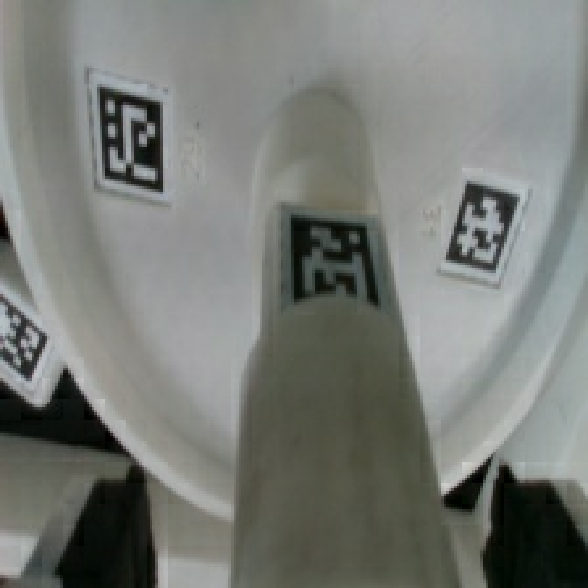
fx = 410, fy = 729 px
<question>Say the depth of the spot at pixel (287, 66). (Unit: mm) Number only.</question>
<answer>131</answer>
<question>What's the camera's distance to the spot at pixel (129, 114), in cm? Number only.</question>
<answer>13.5</answer>
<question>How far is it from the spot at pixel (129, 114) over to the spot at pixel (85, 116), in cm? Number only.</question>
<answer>1.4</answer>
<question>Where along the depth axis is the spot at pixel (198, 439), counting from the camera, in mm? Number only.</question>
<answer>190</answer>
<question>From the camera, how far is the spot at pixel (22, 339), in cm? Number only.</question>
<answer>16.4</answer>
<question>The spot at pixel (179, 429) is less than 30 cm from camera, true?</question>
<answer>yep</answer>
